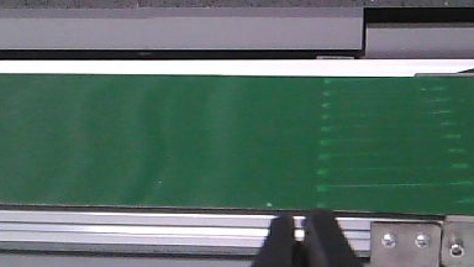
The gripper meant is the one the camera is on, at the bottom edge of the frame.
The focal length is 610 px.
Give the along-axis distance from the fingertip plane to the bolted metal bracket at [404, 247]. 15.0 cm
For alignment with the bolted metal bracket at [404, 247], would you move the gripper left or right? right
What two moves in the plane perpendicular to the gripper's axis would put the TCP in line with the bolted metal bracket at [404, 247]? 4.7 cm right, then 10.0 cm down
